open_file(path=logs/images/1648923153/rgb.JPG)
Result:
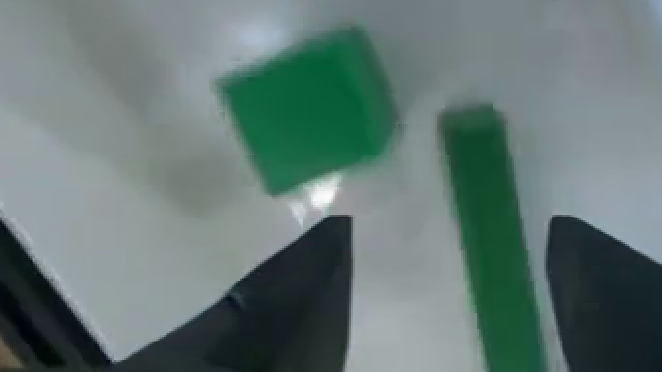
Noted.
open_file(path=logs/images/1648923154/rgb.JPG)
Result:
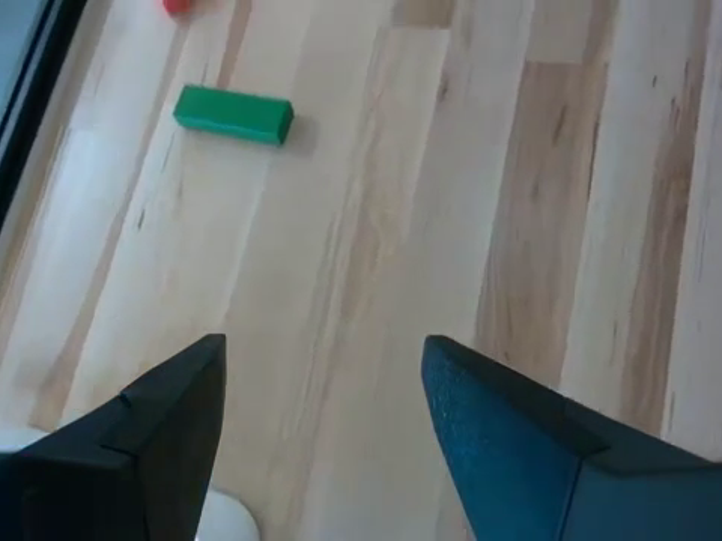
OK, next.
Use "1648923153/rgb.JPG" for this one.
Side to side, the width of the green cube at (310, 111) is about 4.0 cm.
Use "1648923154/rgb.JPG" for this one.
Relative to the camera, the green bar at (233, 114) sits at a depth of 30.4 cm.
